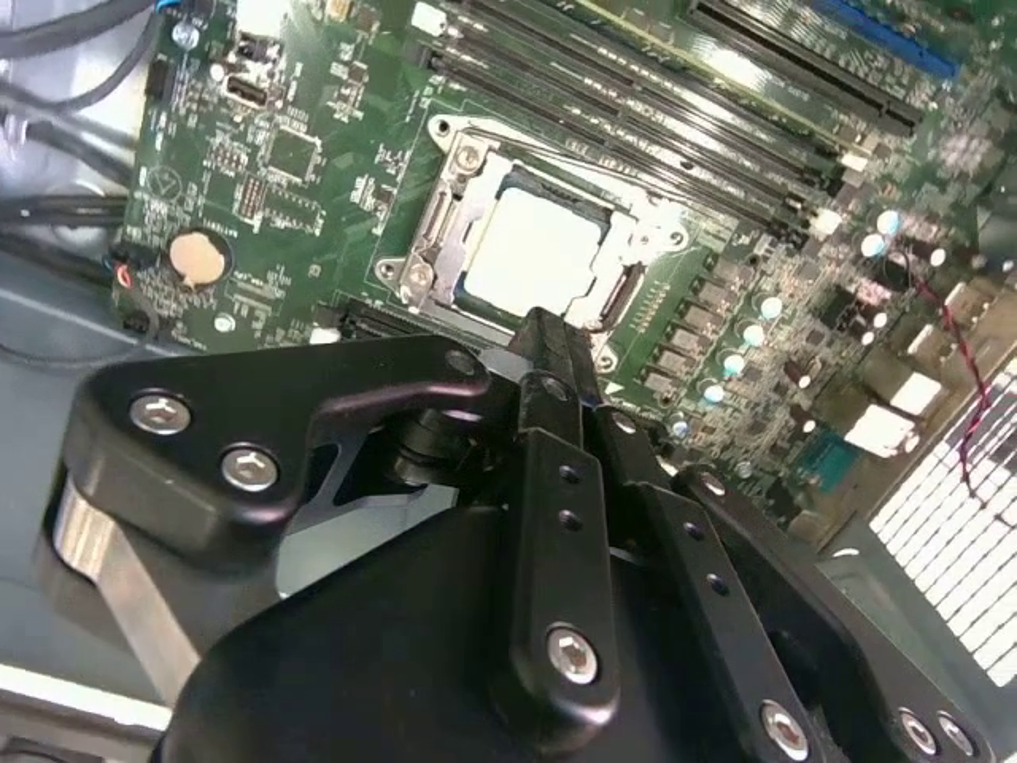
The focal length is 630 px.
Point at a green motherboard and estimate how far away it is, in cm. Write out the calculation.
Location: (704, 178)
Opposite edges: (124, 248), (978, 248)
Size in pixels = 978 - 124 = 854 px
True size ~ 32.1 cm
Depth = focal length * true size / size in pixels = 630 * 32.1 / 854 = 23.7 cm
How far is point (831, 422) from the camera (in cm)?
25.6
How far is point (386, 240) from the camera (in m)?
0.238
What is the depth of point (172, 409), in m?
0.072
